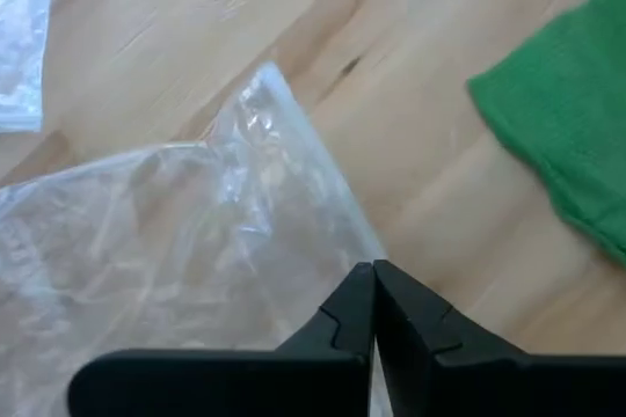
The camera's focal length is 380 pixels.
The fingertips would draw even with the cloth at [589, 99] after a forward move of 6.0 cm.
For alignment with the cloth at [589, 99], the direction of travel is right.
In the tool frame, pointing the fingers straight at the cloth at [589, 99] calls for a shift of 9.3 cm right and 4.7 cm up.
